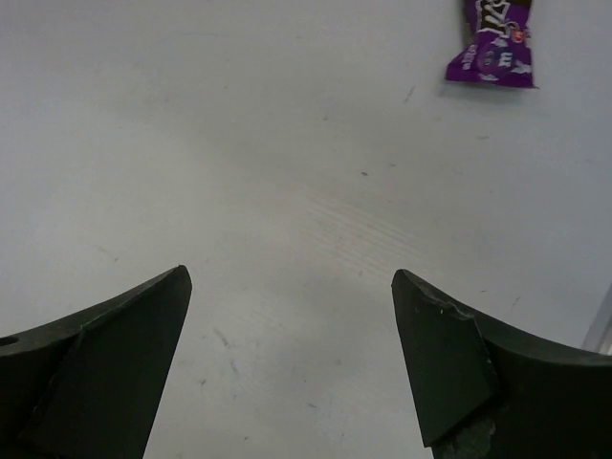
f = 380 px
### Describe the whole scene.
A pale, scuffed flat surface fills most of the view, with two dark gripper fingers reaching in from the bottom corners. A purple packet with light lettering lies near the top right, partly cut off by the edge of the photo.

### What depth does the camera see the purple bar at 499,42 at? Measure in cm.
Approx. 25.2 centimeters.

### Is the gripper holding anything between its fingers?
No, the space between the fingers is empty.

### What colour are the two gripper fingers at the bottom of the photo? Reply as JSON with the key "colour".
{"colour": "black"}

